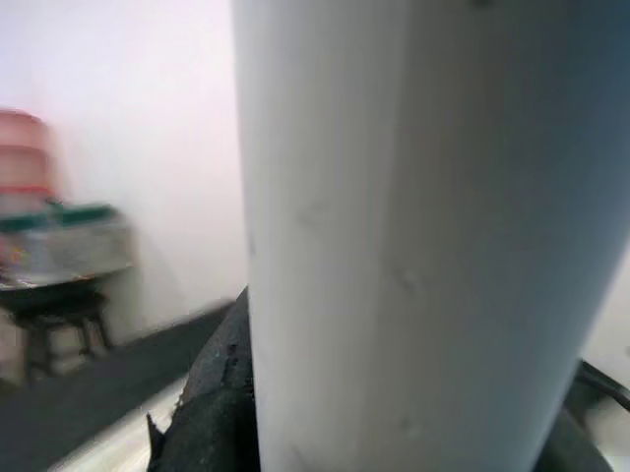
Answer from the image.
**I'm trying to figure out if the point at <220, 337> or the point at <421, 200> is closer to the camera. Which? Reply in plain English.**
Looks like the point at <421, 200>.

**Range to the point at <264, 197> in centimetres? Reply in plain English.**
Somewhere near 6.1 centimetres.

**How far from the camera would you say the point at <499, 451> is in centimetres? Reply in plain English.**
Its depth is about 6.3 centimetres.

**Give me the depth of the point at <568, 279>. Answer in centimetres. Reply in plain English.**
It's 5.5 centimetres away.

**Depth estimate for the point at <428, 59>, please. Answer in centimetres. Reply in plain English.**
Around 4.9 centimetres.

